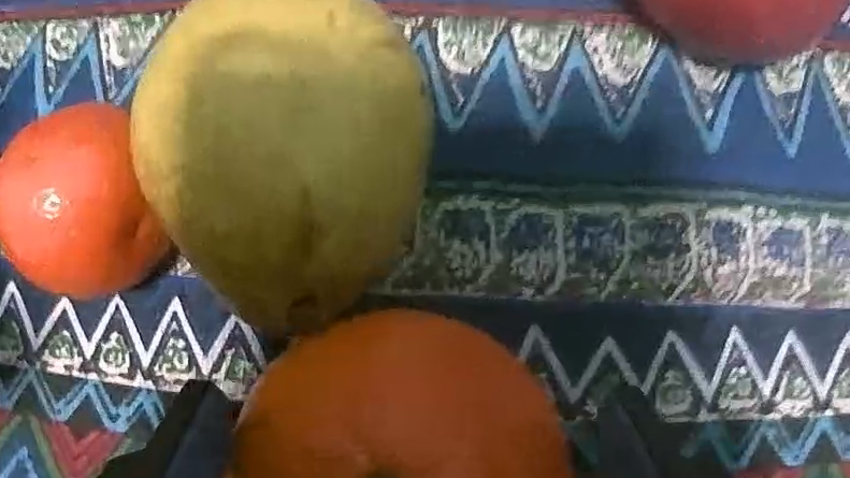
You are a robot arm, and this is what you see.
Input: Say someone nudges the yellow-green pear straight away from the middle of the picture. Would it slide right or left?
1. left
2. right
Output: 1. left
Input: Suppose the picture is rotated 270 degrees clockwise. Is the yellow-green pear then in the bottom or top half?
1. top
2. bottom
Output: 2. bottom
